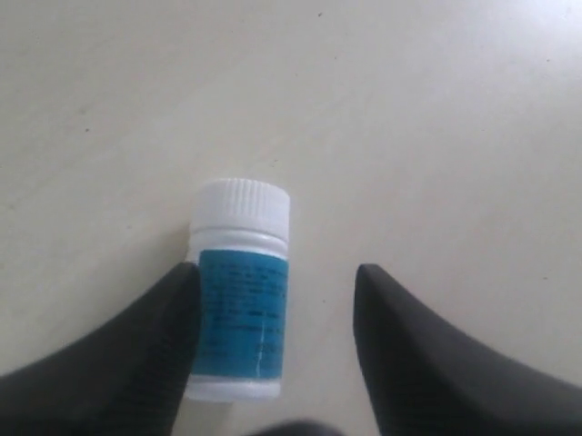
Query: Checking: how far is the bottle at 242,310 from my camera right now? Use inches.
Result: 5.3 in
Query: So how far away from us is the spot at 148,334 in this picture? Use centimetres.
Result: 7.9 cm
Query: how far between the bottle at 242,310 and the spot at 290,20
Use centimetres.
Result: 15.1 cm
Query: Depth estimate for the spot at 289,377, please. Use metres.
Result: 0.164 m
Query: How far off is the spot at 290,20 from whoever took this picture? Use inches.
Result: 8.8 in
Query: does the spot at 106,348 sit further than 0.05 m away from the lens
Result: Yes
